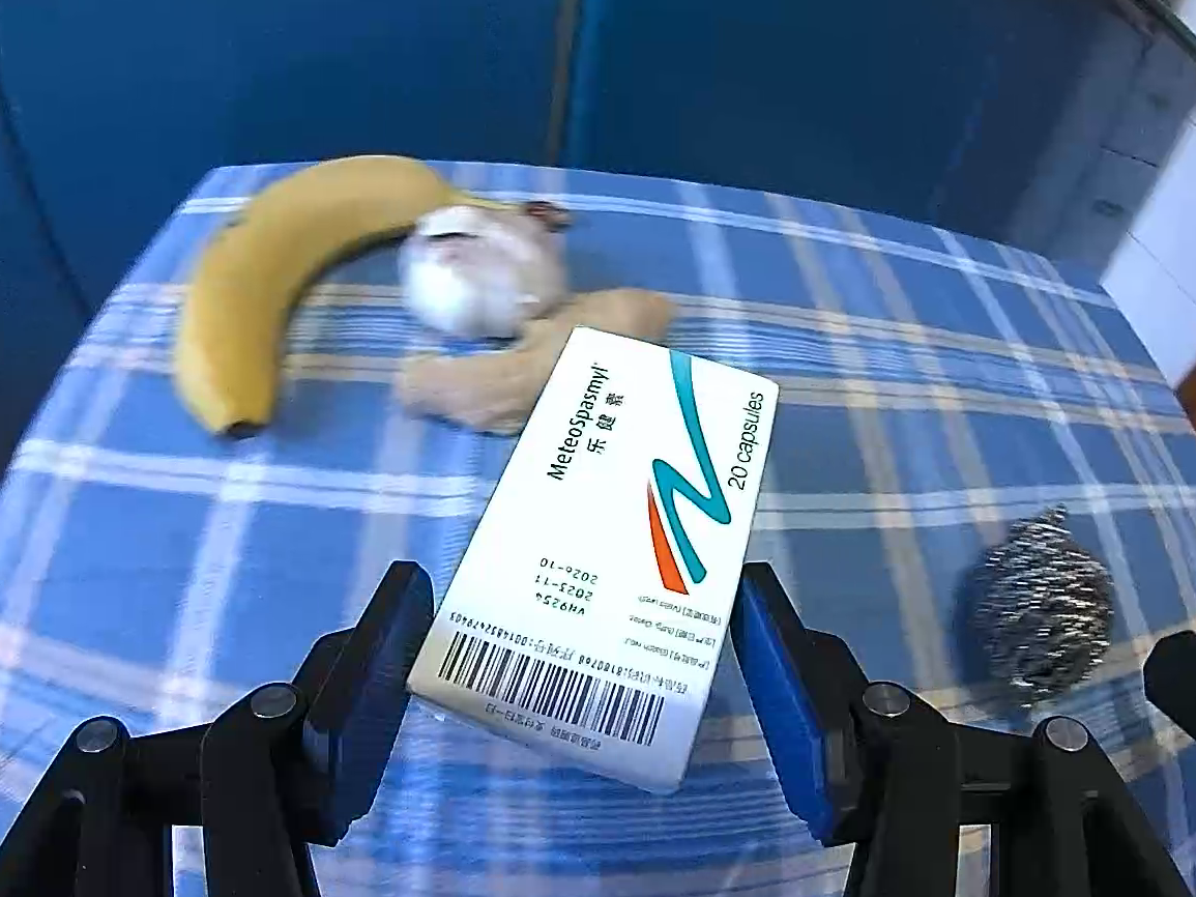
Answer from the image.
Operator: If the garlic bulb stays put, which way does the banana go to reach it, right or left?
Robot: Right
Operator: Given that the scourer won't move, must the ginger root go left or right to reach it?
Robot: Right
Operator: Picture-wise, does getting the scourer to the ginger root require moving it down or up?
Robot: Up
